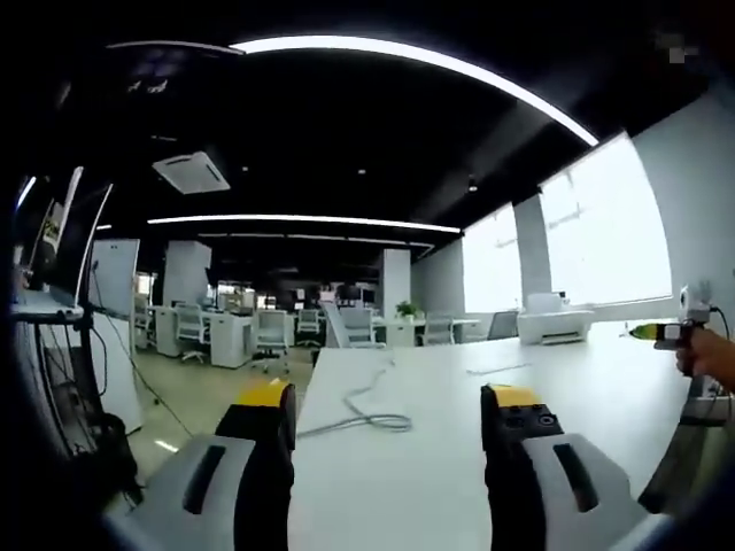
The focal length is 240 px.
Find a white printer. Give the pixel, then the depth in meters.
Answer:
(556, 324), 0.997 meters

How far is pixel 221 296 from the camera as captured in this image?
4.145 metres

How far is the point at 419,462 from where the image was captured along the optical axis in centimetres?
22.2

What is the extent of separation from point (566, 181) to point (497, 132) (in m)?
1.214

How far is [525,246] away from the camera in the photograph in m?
3.160

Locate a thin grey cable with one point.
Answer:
(368, 418)

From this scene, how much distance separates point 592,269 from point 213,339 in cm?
494.5

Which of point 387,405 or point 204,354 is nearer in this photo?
point 387,405

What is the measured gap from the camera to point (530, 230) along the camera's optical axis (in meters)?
3.061

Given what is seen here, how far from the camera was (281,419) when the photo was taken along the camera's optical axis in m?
0.073

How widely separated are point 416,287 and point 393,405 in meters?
6.300

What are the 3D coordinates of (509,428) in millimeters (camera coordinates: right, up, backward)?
(43, -52, -62)

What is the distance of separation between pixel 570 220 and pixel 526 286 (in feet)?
3.889

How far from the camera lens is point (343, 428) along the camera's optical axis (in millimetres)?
315

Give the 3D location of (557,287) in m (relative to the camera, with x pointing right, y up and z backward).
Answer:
(2.255, -0.154, -2.555)

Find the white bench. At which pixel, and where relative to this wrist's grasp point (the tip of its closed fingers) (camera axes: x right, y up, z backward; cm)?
(575, 390), offset (41.2, -19.5, -22.4)

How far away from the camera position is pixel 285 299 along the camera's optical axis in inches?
197.00

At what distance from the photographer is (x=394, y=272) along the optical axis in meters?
6.033

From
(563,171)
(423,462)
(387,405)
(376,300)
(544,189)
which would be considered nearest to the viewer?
(423,462)
